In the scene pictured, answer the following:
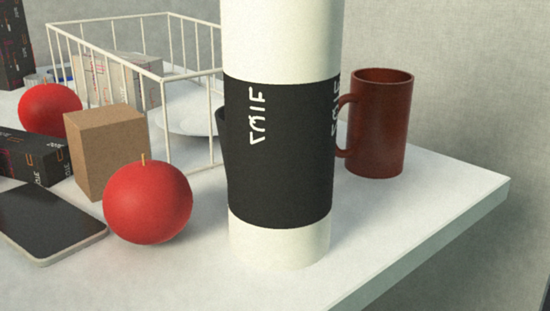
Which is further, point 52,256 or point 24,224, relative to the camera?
point 24,224

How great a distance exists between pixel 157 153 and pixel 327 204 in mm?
282

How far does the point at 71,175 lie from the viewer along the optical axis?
544mm

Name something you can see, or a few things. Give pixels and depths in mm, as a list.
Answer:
- gear (37, 80): 823 mm
- box (117, 80): 718 mm
- mug (377, 122): 515 mm

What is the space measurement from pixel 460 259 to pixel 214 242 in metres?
0.649

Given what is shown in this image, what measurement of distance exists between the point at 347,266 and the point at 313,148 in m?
0.110

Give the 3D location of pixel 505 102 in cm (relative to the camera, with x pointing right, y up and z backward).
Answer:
(36.7, 8.4, -77.9)

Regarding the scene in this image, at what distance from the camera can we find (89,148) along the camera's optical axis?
0.468 metres

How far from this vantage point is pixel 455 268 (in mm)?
937

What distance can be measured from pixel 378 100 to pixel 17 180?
397mm

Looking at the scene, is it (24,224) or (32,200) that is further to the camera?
(32,200)

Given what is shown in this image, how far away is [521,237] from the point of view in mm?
822

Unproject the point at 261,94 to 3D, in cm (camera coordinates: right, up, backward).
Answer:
(-0.9, 4.2, -33.4)

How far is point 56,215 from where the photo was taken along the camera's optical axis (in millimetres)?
452

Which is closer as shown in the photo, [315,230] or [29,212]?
[315,230]

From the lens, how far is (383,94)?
50.1 cm

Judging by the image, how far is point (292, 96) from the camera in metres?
0.332

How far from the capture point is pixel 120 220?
1.281ft
